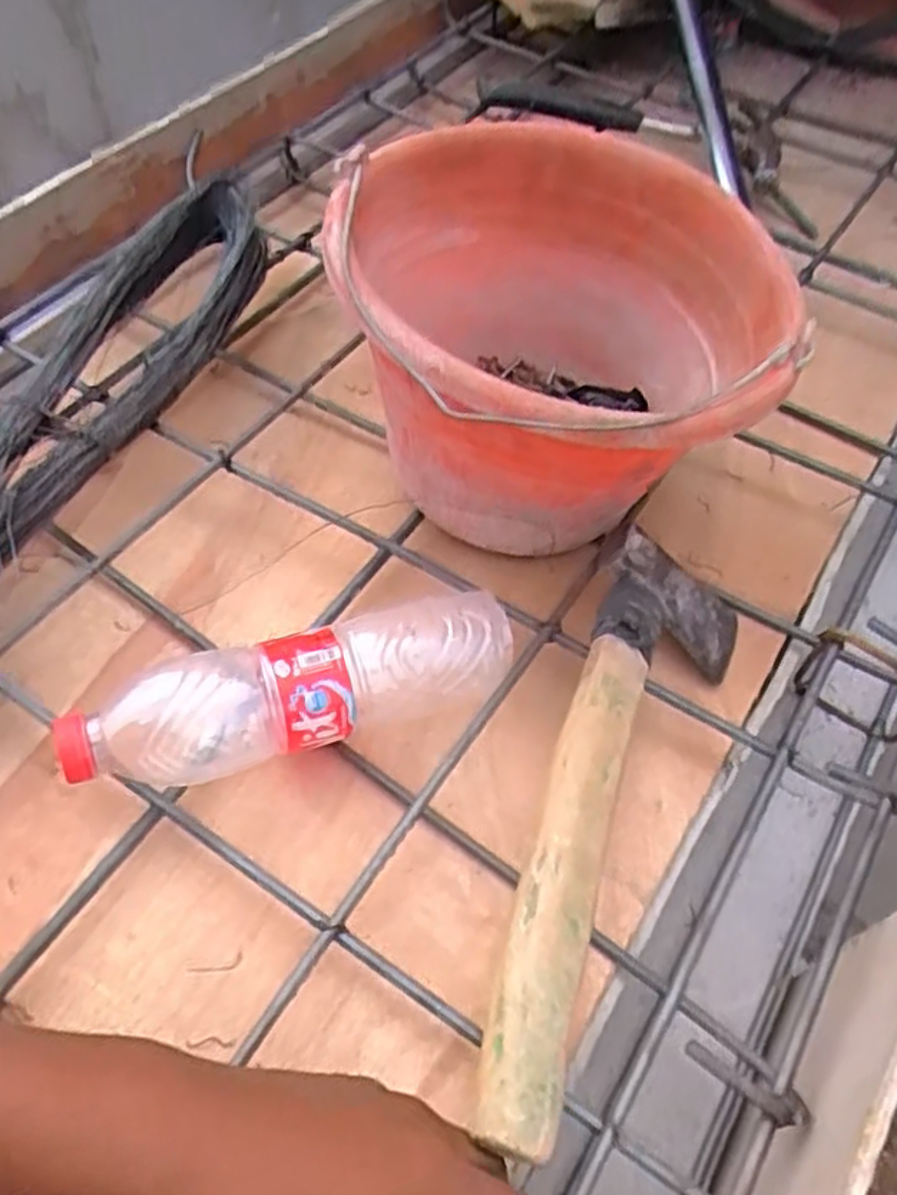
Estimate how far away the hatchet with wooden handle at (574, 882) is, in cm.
43.8
